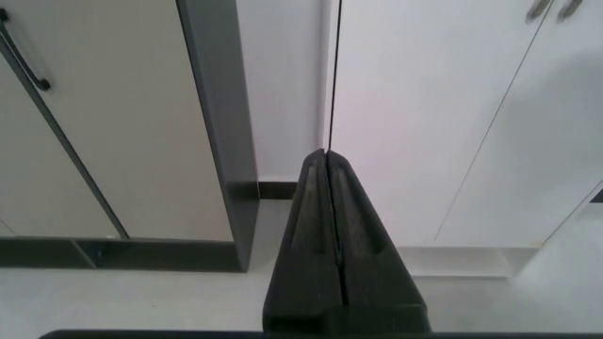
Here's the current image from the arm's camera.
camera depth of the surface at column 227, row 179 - 52.0 cm.
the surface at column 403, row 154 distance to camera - 46.3 cm.
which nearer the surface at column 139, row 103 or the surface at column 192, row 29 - The surface at column 192, row 29.
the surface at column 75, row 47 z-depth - 37.1 cm.
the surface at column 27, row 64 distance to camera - 38.5 cm.
